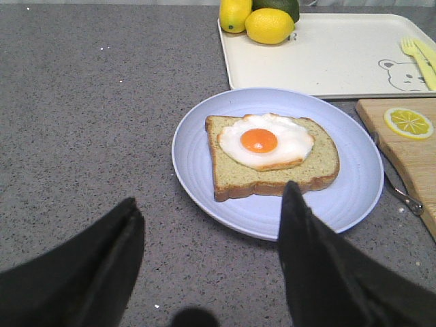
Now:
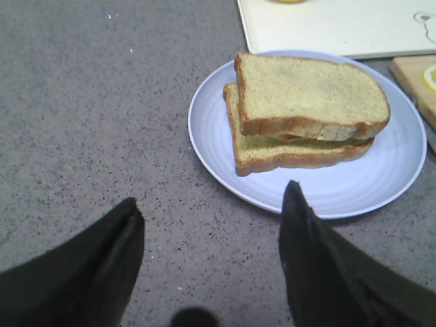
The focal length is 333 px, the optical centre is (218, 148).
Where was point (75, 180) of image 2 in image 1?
[61, 201]
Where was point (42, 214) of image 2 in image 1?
[27, 233]
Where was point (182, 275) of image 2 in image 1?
[159, 294]
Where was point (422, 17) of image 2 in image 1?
[385, 64]
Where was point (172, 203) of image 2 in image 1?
[153, 225]
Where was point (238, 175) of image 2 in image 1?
[216, 200]
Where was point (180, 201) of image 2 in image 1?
[160, 224]
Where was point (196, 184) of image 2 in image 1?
[176, 208]
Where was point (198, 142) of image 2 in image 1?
[180, 169]
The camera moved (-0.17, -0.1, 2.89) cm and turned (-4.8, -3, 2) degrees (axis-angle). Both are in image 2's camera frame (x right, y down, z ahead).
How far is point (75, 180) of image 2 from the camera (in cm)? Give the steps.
Same point in image 1: (61, 201)
Lens distortion: small
With the camera's turn undone = (61, 201) rotated by (4.8, 3, -2) degrees = (85, 177)
Shift in x = 85 − 75 = 10 px
Pixels from centre = 85 − 218 = -133 px
Depth = (focal length × move right − pixels from centre × move ahead) / shift = (333 × (-0.17) − (-133) × 2.89) / 10 = (-56.61 − (-384.37)) / 10 = 327.76 / 10 = 32.8 cm
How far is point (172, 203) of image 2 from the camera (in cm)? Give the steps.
Same point in image 1: (153, 225)
Lens distortion: small
With the camera's turn undone = (153, 225) rotated by (4.8, 3, -2) degrees = (174, 197)
Shift in y = 197 − 203 = -6 px, too small to triangulate
Depth ≈ 30.5 cm
